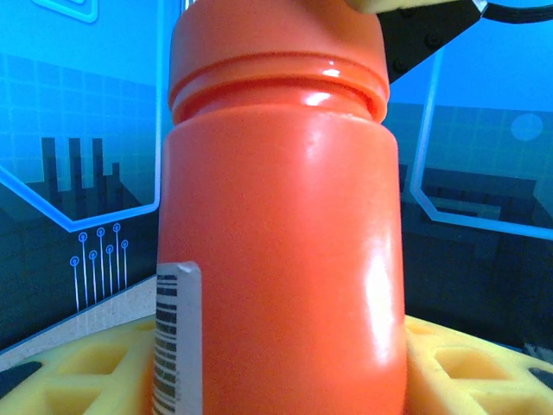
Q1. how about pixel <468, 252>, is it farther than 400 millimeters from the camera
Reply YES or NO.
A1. YES.

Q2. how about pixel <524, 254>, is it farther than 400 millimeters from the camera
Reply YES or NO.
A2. YES.

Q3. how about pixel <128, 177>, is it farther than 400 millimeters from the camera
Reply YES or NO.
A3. YES.

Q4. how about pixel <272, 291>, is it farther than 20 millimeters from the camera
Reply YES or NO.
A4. YES.

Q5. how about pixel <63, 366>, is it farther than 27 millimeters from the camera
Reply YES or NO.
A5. YES.

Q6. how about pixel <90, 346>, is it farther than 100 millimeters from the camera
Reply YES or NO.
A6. NO.

